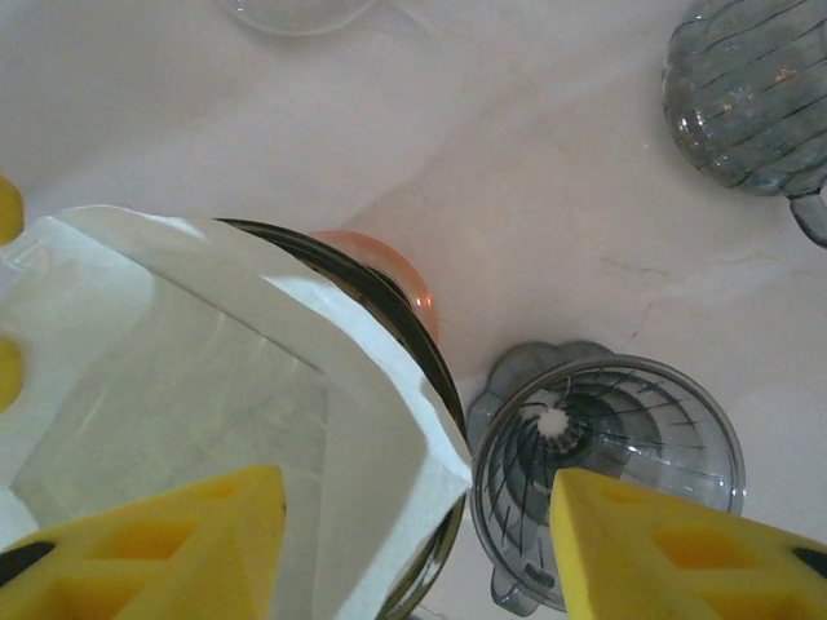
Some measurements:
Operator: For alignment with the grey striped mug located at <751, 91>, would you move the gripper left or right?
Robot: Right
Operator: Question for the scene: gripper goes 9.3 cm ahead in its facing direction — is the grey striped mug located at <751, 91> still beyond it? True or false?
Robot: True
Operator: Quick one: in the hand's frame, is the grey striped mug located at <751, 91> up or down from the tool line, and how far in cm?
Robot: 6.0 cm up
